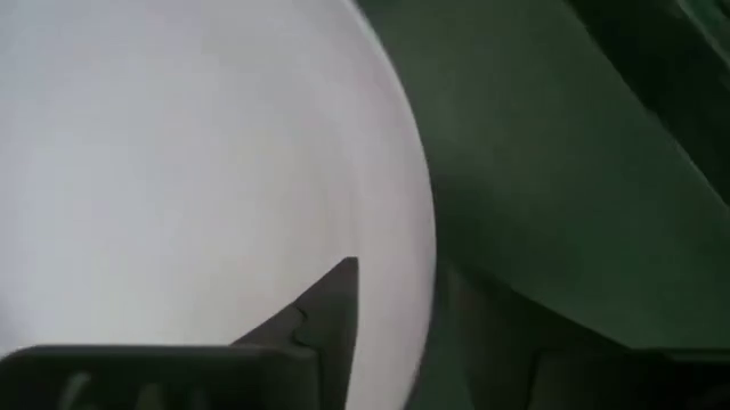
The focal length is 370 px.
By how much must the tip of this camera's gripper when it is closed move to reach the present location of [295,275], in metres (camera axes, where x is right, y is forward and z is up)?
(-0.040, 0.045, -0.010)

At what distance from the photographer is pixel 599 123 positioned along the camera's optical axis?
134mm

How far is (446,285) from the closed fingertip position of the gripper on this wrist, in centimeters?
4.3

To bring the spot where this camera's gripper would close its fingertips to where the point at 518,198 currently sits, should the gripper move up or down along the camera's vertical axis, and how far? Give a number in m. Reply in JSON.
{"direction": "up", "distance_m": 0.022}

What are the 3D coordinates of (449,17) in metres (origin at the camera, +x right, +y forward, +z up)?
(0.032, 0.140, 0.072)

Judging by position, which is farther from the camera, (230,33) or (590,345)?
(230,33)

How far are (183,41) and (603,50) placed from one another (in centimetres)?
16.6

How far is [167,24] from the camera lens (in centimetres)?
15.8

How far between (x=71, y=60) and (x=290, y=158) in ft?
0.375

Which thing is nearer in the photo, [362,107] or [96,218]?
[362,107]

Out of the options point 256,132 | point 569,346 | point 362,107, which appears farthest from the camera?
point 256,132

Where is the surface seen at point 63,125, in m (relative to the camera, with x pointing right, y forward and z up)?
(-0.141, 0.171, 0.038)

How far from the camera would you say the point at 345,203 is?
14.7 cm

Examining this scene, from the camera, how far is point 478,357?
0.081 metres

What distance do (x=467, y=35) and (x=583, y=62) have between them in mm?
43

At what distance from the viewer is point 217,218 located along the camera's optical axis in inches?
6.37

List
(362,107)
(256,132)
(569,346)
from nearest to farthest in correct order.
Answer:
(569,346)
(362,107)
(256,132)

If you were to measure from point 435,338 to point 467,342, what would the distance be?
6.4 cm

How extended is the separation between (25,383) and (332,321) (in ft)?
0.135

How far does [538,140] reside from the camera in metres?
0.137

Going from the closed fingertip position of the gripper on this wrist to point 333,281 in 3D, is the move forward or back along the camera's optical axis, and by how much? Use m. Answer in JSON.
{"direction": "back", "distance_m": 0.024}

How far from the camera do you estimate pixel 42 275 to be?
17.7cm

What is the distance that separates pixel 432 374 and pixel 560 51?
0.434 feet

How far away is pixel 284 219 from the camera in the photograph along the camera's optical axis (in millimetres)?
155

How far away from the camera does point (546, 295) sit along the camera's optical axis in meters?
0.140

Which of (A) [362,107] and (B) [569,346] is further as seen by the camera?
(A) [362,107]

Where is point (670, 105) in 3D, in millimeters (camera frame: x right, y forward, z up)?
(104, 126, 35)
